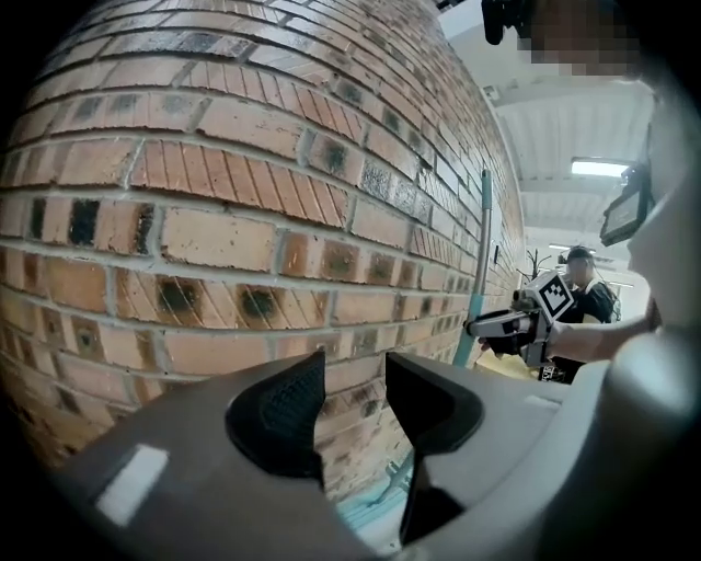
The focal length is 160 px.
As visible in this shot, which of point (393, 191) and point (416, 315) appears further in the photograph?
point (416, 315)

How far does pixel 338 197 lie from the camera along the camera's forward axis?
7.42 inches

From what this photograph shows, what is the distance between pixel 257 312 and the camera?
0.520 ft

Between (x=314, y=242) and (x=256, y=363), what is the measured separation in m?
0.157

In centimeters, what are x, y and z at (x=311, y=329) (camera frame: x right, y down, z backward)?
(-5.2, 6.6, -19.8)

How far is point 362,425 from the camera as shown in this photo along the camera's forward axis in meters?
0.303

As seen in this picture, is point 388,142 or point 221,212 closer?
point 221,212

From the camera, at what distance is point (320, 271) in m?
0.192

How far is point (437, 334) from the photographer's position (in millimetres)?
411

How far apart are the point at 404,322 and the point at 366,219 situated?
0.677 ft

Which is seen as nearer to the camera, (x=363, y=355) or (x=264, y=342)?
(x=264, y=342)

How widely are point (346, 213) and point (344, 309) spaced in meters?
0.126

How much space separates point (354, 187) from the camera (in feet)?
0.647

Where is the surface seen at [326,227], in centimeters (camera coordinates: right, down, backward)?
(-3.1, -5.8, -18.7)

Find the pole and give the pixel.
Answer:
(481,252)

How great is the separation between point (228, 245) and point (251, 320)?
7.9 cm

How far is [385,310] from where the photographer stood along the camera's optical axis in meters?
0.267

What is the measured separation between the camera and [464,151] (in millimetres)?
374
